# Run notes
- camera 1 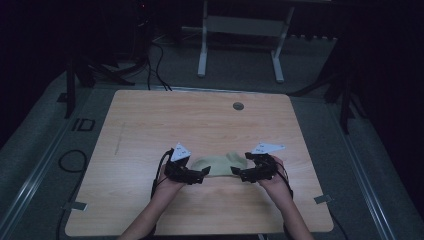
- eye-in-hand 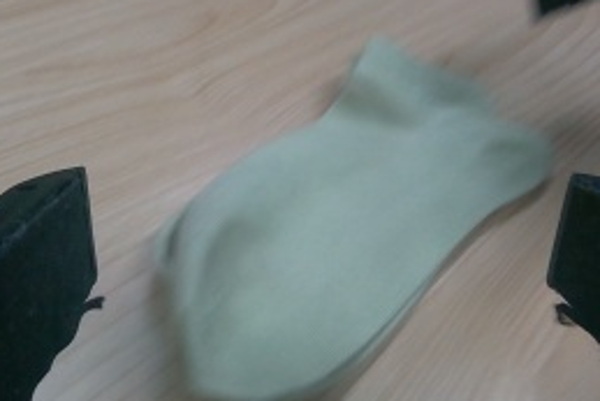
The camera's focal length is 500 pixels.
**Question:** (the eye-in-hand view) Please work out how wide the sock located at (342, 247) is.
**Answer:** ~7.6 centimetres

